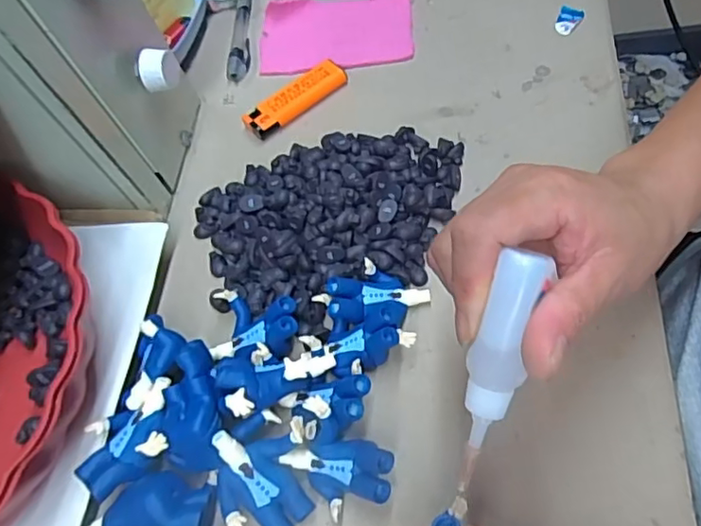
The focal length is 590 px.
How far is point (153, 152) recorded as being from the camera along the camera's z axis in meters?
0.397

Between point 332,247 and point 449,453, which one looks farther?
point 332,247

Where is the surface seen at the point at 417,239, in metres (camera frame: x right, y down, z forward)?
(0.043, -0.015, 0.359)

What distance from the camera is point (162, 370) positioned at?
324 millimetres

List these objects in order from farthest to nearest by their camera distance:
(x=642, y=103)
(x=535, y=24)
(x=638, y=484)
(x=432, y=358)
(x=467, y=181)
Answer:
(x=642, y=103)
(x=535, y=24)
(x=467, y=181)
(x=432, y=358)
(x=638, y=484)

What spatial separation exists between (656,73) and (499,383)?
127.7 cm

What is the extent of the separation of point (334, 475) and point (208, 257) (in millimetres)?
160

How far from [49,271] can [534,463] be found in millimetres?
286

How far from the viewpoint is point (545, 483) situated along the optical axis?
0.946 feet

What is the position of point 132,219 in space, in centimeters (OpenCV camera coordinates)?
(-13.4, -3.0, 39.9)

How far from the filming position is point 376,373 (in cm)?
32.9

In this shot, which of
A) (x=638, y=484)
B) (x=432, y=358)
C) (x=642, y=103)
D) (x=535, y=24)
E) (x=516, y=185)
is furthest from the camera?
(x=642, y=103)

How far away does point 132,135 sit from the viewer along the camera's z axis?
1.241 ft

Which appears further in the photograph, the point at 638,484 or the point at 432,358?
the point at 432,358

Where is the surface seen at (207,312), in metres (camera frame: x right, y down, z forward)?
(-0.082, 0.028, 0.377)

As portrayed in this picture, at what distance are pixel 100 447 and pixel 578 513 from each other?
235mm

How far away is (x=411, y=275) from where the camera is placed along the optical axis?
349 mm

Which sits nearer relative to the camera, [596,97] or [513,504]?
[513,504]

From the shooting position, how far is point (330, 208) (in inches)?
14.39

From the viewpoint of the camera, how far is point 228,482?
0.298 meters

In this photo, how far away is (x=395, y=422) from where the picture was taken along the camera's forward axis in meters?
0.315

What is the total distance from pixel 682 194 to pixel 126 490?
0.297m

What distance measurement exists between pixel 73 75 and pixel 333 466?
0.236 metres
